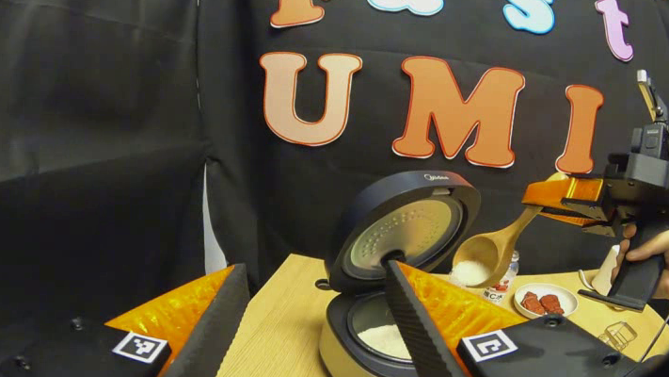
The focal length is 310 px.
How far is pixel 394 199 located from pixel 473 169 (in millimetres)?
558

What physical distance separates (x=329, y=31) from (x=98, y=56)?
644 mm

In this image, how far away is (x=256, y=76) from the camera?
34.12 inches

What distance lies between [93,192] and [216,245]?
602mm

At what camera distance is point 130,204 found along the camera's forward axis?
2.196ft

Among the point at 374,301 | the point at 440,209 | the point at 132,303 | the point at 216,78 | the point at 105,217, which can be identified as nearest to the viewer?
the point at 440,209

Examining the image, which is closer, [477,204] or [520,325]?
[520,325]

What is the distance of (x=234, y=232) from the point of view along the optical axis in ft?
3.52

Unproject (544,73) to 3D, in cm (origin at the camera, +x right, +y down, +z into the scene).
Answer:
(63.4, -34.3, 66.9)

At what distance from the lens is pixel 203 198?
1.01 m

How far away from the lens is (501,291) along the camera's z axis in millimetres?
589

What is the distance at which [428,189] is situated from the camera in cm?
34.8

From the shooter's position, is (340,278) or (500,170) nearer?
(340,278)

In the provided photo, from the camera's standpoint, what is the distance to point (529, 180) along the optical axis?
2.525ft

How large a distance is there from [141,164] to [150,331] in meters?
0.77

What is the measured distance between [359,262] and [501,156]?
58.8 centimetres

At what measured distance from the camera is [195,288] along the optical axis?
122mm

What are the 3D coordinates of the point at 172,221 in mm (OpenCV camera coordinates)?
(-507, 139, 857)

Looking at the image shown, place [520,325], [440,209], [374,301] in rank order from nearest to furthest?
[520,325], [440,209], [374,301]

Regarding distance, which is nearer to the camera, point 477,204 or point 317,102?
point 477,204

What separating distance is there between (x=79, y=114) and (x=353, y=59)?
0.73 m

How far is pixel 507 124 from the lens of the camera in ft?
2.41

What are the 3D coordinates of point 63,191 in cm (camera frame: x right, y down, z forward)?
(-57.5, 4.2, 45.3)
